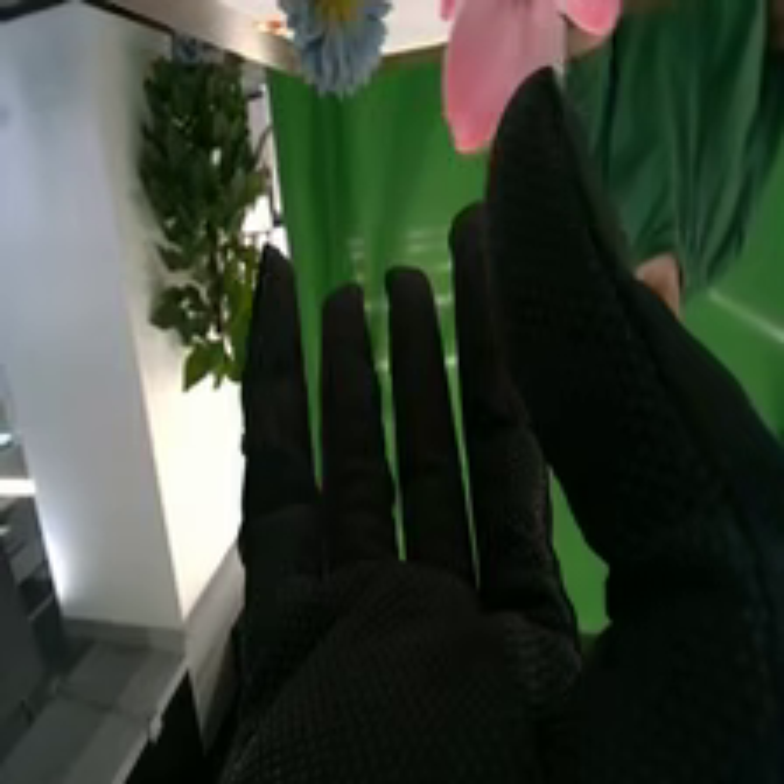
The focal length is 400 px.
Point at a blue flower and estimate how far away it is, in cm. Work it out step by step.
Position in the image: (337, 43)
Endpoints: (295, 47), (379, 47)
Size in pixels = 379 - 295 = 84 px
Actual size ~ 2.8 cm
Distance from the camera = focal length * actual size / size in pixels = 400 * 2.8 / 84 = 13.3 cm
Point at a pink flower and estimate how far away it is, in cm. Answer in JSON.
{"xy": [495, 47], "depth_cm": 15.6}
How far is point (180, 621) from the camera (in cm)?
256.0
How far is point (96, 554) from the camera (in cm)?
256.8
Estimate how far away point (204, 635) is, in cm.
262.7
